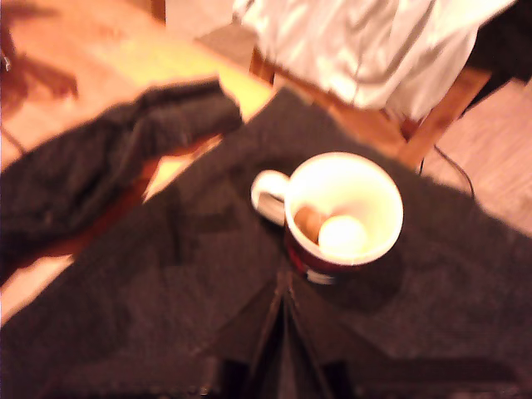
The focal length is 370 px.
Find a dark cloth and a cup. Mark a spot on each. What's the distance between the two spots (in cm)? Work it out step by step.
Dark cloth: at (61, 184), depth ≈ 31.6 cm
Cup: at (337, 183), depth ≈ 29.4 cm
Offset across the image ≈ 22.7 cm
Depth offset = 31.6 - 29.4 = 2.2 cm
Distance = sqrt(offset across the image^2 + depth offset^2) = sqrt(22.7^2 + 2.2^2) = 22.8 cm
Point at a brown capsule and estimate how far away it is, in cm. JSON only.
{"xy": [309, 220], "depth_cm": 30.8}
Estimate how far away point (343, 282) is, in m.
0.314
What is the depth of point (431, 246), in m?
0.328
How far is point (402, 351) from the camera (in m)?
0.292
